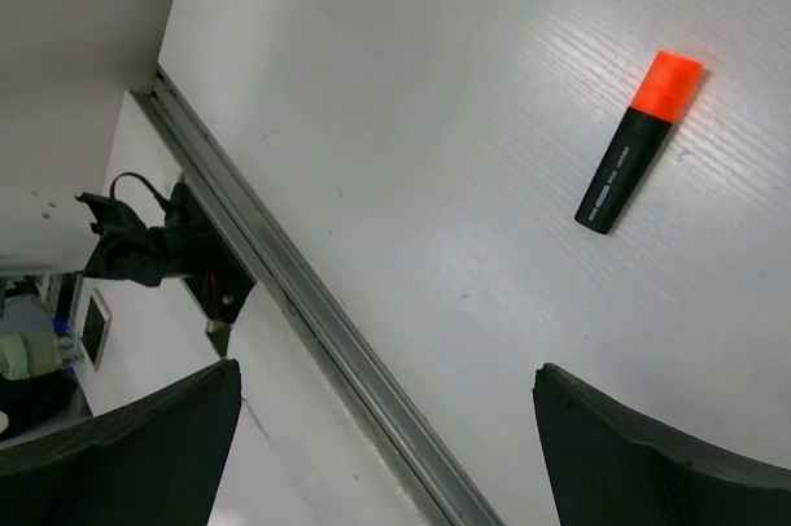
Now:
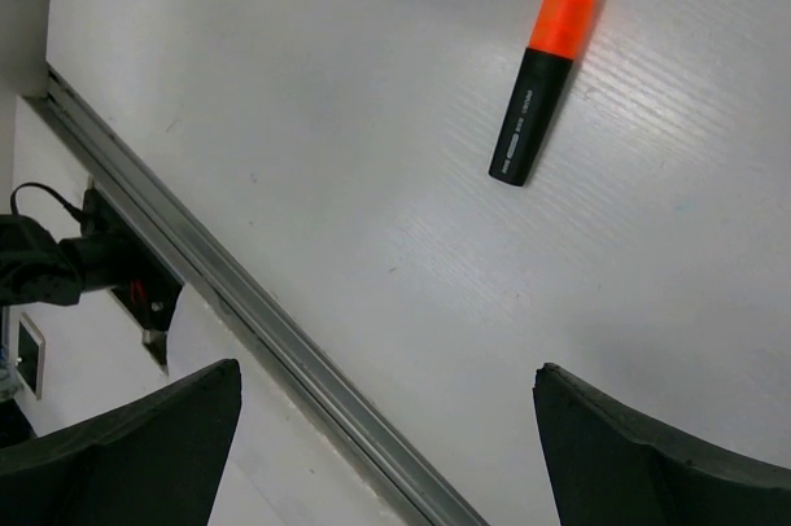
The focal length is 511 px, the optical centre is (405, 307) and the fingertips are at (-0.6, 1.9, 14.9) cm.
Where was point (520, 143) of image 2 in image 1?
[610, 194]
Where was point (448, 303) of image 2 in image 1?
[515, 335]
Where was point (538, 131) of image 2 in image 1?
[629, 185]
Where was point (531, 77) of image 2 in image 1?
[629, 134]
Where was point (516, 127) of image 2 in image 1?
[609, 179]
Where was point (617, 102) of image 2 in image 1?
[711, 168]
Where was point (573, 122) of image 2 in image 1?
[665, 181]
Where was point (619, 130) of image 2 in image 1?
[710, 193]
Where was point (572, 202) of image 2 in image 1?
[653, 255]
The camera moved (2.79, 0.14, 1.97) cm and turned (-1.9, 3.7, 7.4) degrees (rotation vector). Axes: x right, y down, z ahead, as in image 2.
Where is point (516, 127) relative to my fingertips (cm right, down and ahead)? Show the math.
Match in image 1: (609, 179)
Lens distortion: small
With the camera's turn undone = (609, 179) rotated by (1.9, -3.7, -7.4) degrees = (555, 141)
Parallax in x = 555 − 516 = 39 px
Pixels from centre = 555 − 405 = 150 px
Depth = (focal length × move right − pixels from centre × move ahead) ÷ parallax = (511 × 2.79 − 150 × 1.97) ÷ 39 = (1425.69 − 295.5) ÷ 39 = 1130.19 ÷ 39 = 29.0 cm
Right of the camera = (x − centre x) × depth ÷ focal length = (516 − 405) × 29.0 ÷ 511 = 6.3 cm
Down from the camera = (y − centre y) × depth ÷ focal length = (127 − 307) × 29.0 ÷ 511 = -10.2 cm
From the fingertips = (right, down, depth) − fingertips = (6.3, -10.2, 29.0) − (-0.6, 1.9, 14.9) = (6.9, -12.1, 14.1) cm
If I closed now, would that point be between the fingertips? no
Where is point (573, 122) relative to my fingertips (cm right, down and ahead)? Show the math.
Match in image 1: (665, 181)
Lens distortion: small
With the camera's turn undone = (665, 181) rotated by (1.9, -3.7, -7.4) degrees = (608, 137)
Parallax in x = 608 − 573 = 35 px
Pixels from centre = 608 − 405 = 203 px
Depth = (focal length × move right − pixels from centre × move ahead) ÷ parallax = (511 × 2.79 − 203 × 1.97) ÷ 35 = (1425.69 − 399.91) ÷ 35 = 1025.78 ÷ 35 = 29.3 cm
Right of the camera = (x − centre x) × depth ÷ focal length = (573 − 405) × 29.3 ÷ 511 = 9.6 cm
Down from the camera = (y − centre y) × depth ÷ focal length = (122 − 307) × 29.3 ÷ 511 = -10.6 cm
From the fingertips = (right, down, depth) − fingertips = (9.6, -10.6, 29.3) − (-0.6, 1.9, 14.9) = (10.2, -12.5, 14.4) cm
If I closed now, would that point be between the fingertips? no
